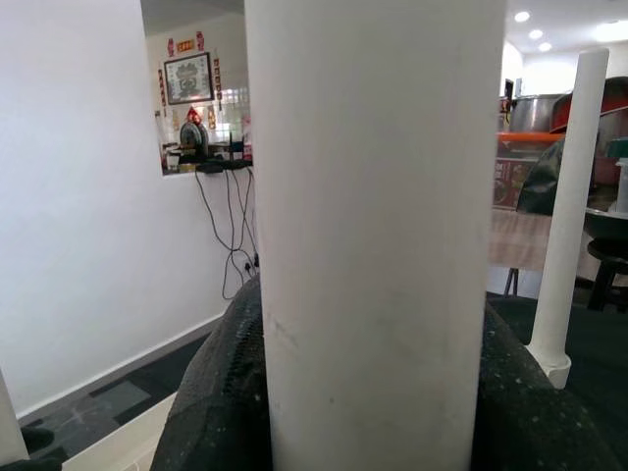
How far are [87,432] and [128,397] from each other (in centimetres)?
5.8

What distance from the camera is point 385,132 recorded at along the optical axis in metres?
0.055

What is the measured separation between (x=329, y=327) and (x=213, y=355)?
0.022 m

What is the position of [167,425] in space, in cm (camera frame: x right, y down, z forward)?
(-2.2, 3.1, 6.2)

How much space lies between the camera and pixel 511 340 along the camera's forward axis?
71mm

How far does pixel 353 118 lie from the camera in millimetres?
56

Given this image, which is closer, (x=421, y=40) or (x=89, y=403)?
(x=421, y=40)

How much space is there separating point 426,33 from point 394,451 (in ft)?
0.191

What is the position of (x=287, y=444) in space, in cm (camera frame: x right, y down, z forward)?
(-0.3, 3.3, 6.0)

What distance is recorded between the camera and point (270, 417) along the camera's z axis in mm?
62

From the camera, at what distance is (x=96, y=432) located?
47.3 cm

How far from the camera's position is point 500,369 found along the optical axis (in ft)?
0.210

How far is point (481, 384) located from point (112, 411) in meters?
0.560

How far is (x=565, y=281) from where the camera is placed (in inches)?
18.05

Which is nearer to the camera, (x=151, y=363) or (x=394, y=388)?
(x=394, y=388)

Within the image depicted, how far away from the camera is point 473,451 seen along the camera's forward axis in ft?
0.202

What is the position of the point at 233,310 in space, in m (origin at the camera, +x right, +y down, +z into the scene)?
(-0.015, 0.016, 0.075)

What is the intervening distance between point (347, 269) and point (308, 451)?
1.08 inches

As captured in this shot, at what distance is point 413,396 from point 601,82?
0.471 metres

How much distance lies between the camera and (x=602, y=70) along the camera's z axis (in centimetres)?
39.5

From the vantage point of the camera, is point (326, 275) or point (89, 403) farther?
point (89, 403)
